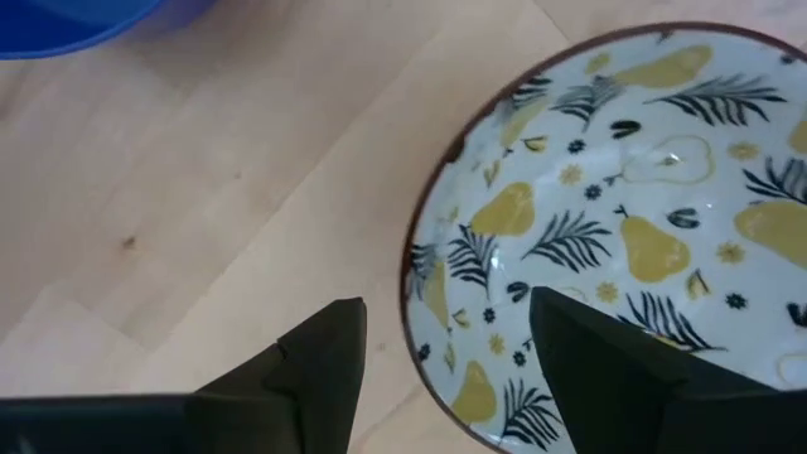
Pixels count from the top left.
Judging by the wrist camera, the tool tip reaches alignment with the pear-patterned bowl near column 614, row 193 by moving up.
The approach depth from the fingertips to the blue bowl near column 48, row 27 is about 3.7 cm.
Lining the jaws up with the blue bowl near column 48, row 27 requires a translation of 11.7 cm left and 7.1 cm up.
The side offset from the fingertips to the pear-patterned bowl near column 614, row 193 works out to 5.8 cm right.
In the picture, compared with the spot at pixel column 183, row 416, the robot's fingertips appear higher.
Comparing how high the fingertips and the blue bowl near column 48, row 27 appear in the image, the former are lower.
